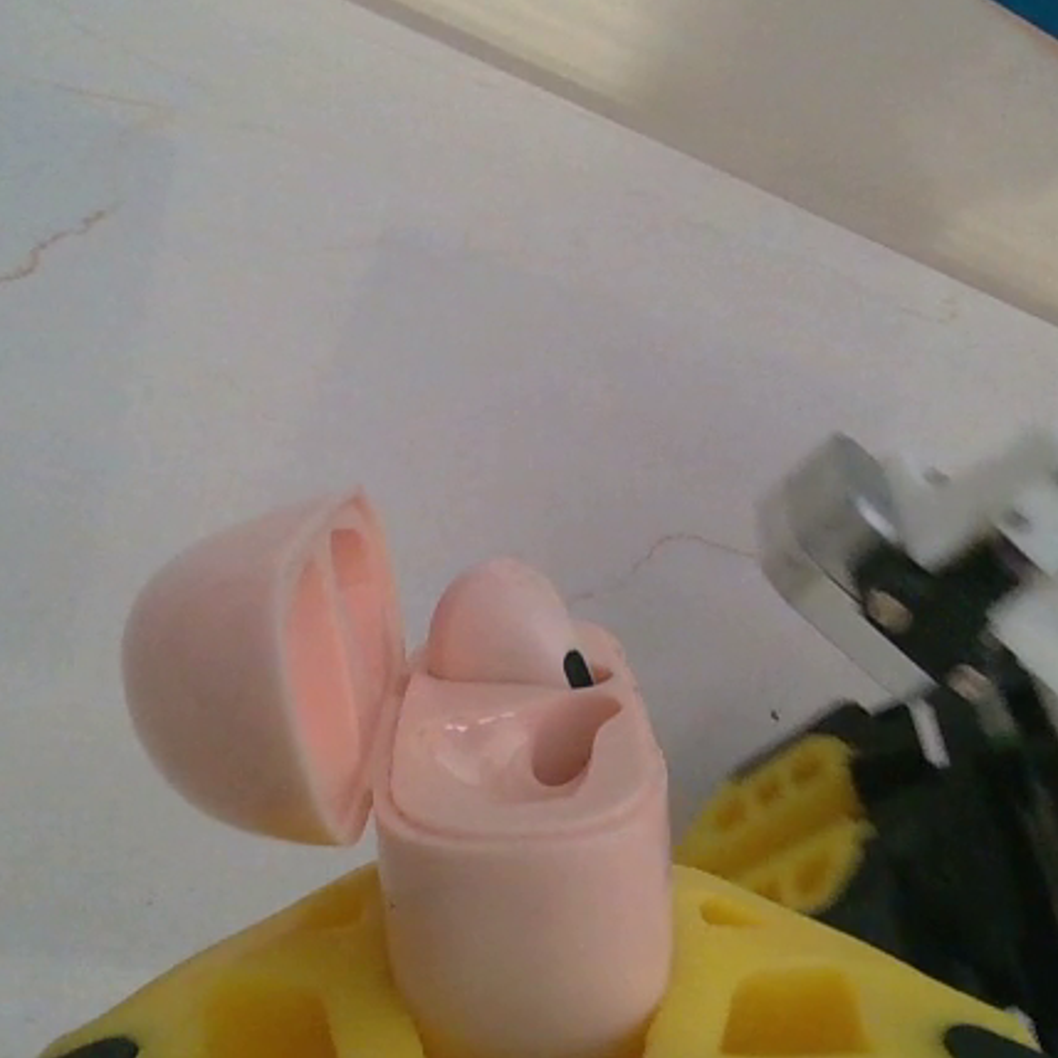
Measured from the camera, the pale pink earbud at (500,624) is 82 mm away.
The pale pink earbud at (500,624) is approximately 12 mm in width.
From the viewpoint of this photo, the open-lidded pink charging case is 60 mm away.
